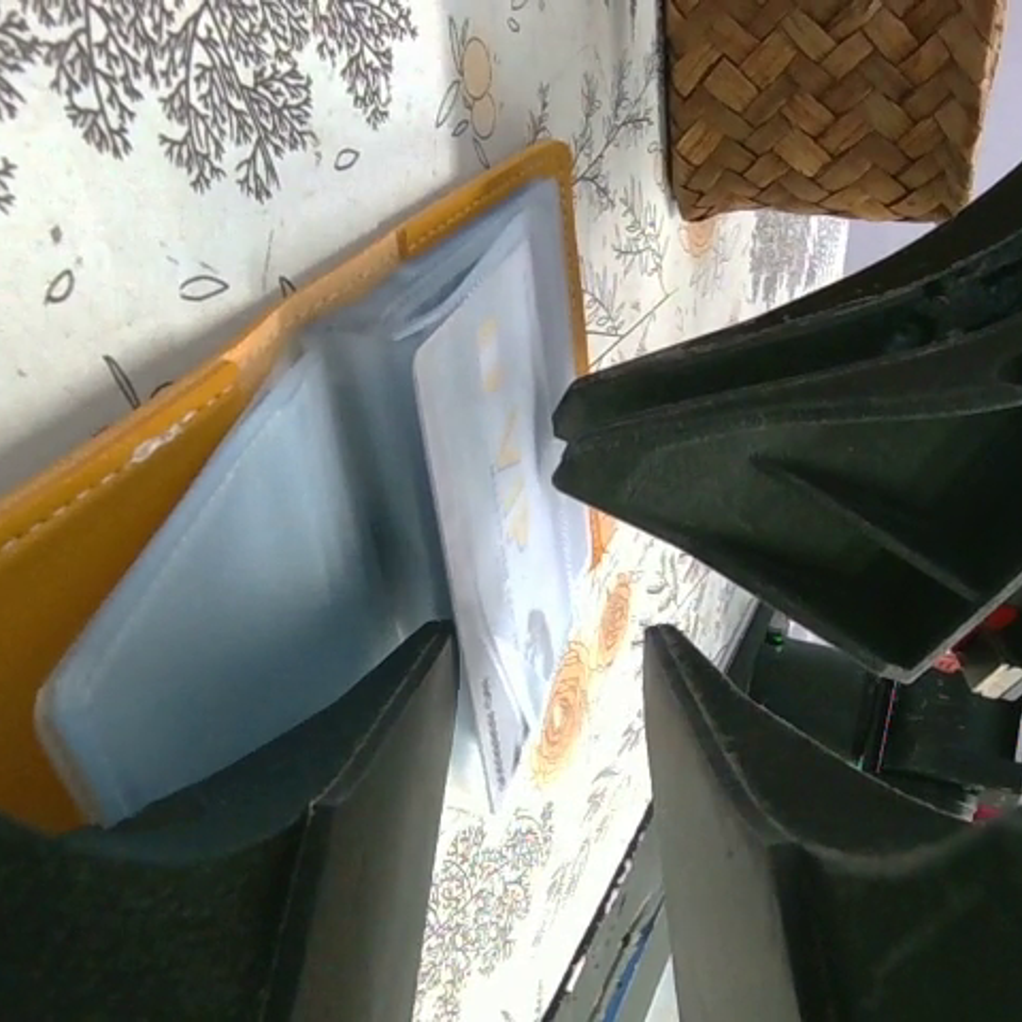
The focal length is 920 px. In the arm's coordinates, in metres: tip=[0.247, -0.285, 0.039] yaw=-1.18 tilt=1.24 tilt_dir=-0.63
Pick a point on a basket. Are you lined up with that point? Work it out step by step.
Basket: pixel (827, 90)
Spot straight below the gripper: (490, 624)
Gap right in the image ≈ 0.131 m
Gap up in the image ≈ 0.091 m
Image right, in the arm's axes = (cos(yaw), sin(yaw)) = (cos(-1.18), sin(-1.18)) = (0.381, -0.925)
Image up, in the arm's axes = (-sin(yaw), cos(yaw)) = (0.925, 0.381)
Move = gap right × image right + gap up × image up = 0.131 × (0.381, -0.925) + 0.091 × (0.925, 0.381) = (0.134, -0.087) m
Target = tip + move = (0.247, -0.285) + (0.134, -0.087) = (0.381, -0.372) m
Length of the move = √(0.134² + (-0.087)²) = 0.160 m
Lined up (within 0.02 m)? 0.160 ≥ 0.02, so no
